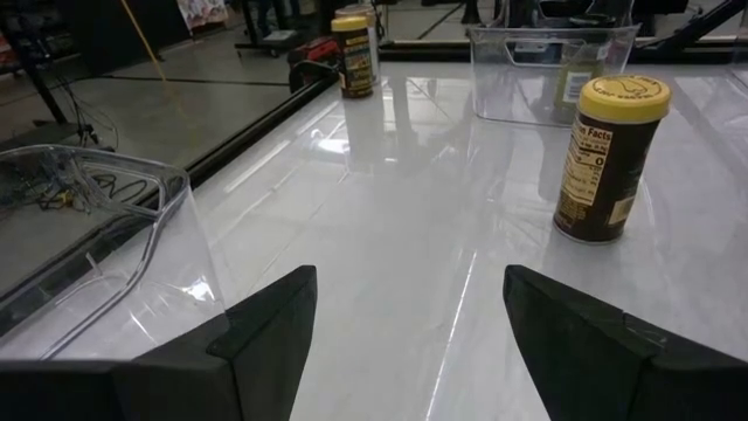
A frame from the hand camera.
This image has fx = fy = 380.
### What's the real length of the yellow-lidded spice jar at (624, 99), longest dimension? Roughly is fine. Reply in plain English.
I make the yellow-lidded spice jar at (624, 99) about 0.11 m.

### distance from camera to the yellow-lidded spice jar at (624, 99)? Roughly is fine. Reply in plain English.
That's 0.22 m.

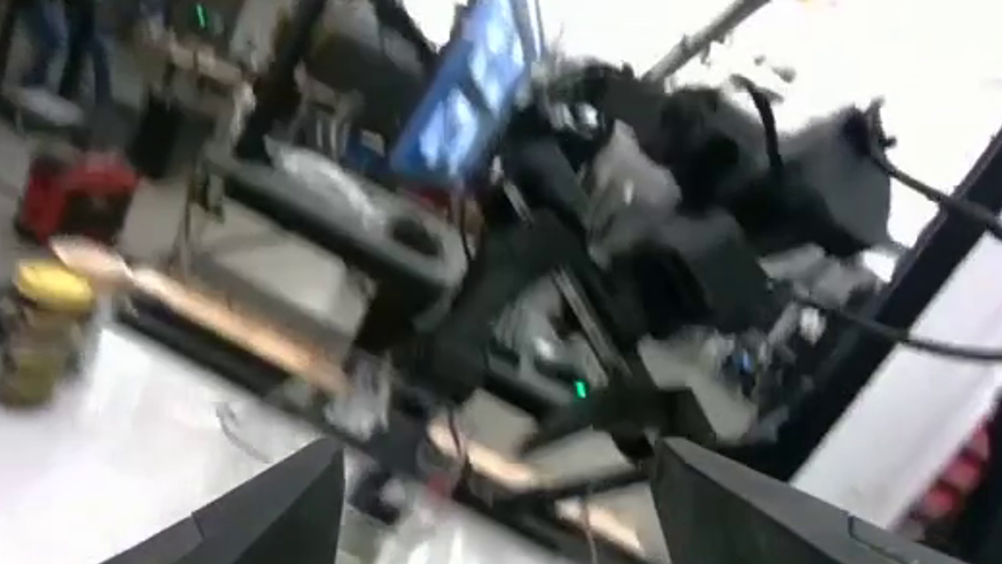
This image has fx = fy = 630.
### distance from camera to the yellow-lidded spice jar? Roughly is fine. Reply in plain English.
That's 0.47 m.

